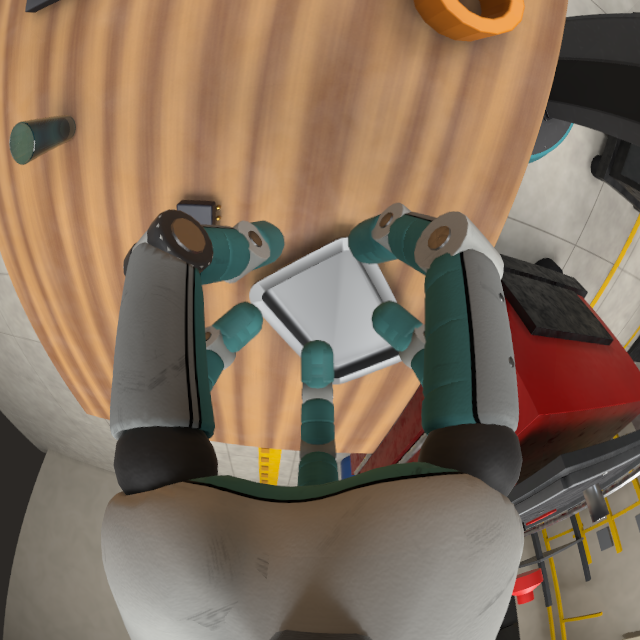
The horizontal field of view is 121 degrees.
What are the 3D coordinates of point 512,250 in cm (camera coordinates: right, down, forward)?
(89.5, -32.3, 118.2)

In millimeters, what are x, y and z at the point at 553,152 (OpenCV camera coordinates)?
(978, -701, 857)

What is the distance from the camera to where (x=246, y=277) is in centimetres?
28.2

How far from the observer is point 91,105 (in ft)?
0.516

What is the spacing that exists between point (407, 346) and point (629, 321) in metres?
2.792

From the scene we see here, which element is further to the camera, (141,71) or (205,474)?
(141,71)

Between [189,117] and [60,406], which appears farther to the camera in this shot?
[60,406]

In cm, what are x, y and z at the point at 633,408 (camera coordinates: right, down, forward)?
(104.4, 29.5, 58.2)

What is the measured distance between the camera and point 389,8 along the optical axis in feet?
0.422

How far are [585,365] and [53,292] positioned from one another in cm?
118.8

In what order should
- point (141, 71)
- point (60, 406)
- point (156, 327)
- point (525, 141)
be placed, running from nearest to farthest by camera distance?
point (156, 327) < point (141, 71) < point (525, 141) < point (60, 406)

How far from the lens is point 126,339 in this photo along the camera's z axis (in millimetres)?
47

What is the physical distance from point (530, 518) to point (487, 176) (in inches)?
50.35

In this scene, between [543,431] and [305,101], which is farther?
[543,431]

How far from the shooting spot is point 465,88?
0.167 m

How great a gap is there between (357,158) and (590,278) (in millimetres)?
1890

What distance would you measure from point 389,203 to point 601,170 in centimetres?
142.3

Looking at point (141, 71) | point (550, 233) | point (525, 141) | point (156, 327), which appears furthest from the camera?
point (550, 233)

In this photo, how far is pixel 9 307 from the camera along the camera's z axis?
1.318 meters

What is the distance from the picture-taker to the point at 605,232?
1065 mm

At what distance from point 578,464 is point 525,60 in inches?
23.33

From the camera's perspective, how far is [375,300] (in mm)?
300

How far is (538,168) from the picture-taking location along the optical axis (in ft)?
3.005
